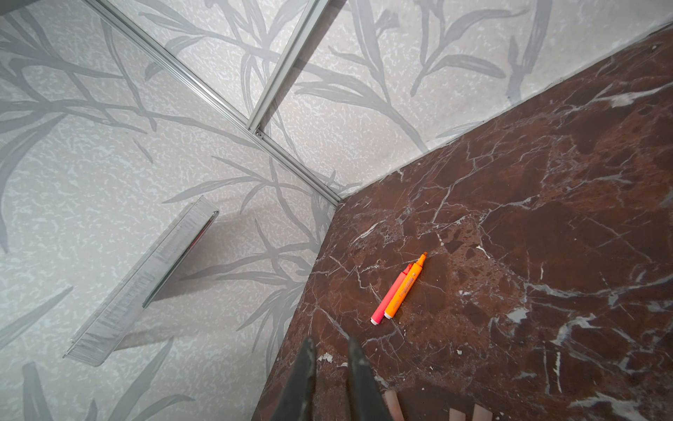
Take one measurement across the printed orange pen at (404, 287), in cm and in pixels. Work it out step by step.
Physical size ≈ 12.4 cm
Edge pixels: (386, 317), (426, 252)
Size in pixels = √((426 - 386)² + (317 - 252)²) = 76 px
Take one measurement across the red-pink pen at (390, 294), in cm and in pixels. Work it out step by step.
Physical size ≈ 11.6 cm
Edge pixels: (373, 323), (409, 264)
Size in pixels = √((409 - 373)² + (323 - 264)²) = 69 px
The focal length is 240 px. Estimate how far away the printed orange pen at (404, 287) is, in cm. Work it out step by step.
Depth = focal length × physical size / size in pixels = 240 × 12.4 / 76 = 39.2 cm
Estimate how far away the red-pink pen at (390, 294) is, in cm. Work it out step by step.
Depth = focal length × physical size / size in pixels = 240 × 11.6 / 69 = 40.3 cm
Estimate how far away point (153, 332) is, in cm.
55.8
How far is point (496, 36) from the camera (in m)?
0.415
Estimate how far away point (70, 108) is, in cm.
57.1
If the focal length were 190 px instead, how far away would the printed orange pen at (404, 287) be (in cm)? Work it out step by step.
Depth = focal length × physical size / size in pixels = 190 × 12.4 / 76 = 31.0 cm
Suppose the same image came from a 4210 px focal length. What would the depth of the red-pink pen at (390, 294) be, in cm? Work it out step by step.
Depth = focal length × physical size / size in pixels = 4210 × 11.6 / 69 = 707.8 cm
